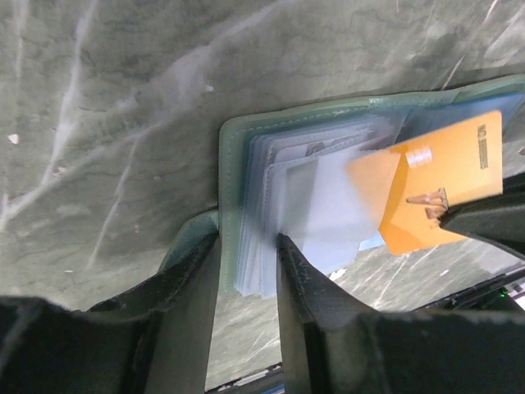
The forward offset of the orange card from the gripper's fingertips along the approach axis is 19 mm.
Seen from the wrist camera, the orange card is offset from the fingertips by 77 mm right.
